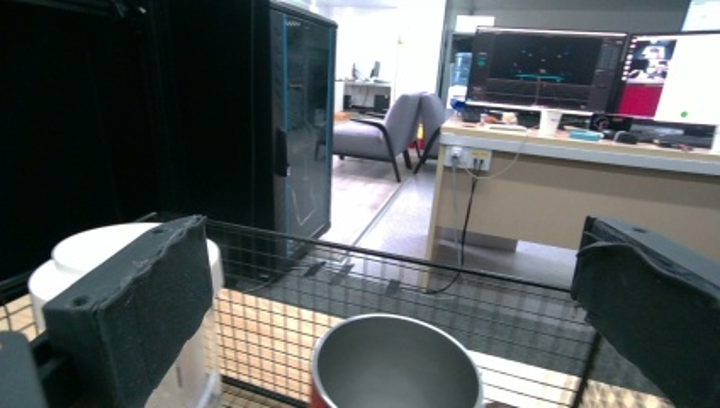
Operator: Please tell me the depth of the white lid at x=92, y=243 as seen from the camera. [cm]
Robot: 18.9 cm
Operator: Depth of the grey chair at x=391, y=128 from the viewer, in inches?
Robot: 131.8 in
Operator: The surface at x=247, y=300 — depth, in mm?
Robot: 466 mm
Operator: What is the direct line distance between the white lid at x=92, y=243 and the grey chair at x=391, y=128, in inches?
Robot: 128.5 in
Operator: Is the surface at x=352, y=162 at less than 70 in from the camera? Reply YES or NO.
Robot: NO
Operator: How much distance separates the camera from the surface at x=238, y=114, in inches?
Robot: 50.5 in
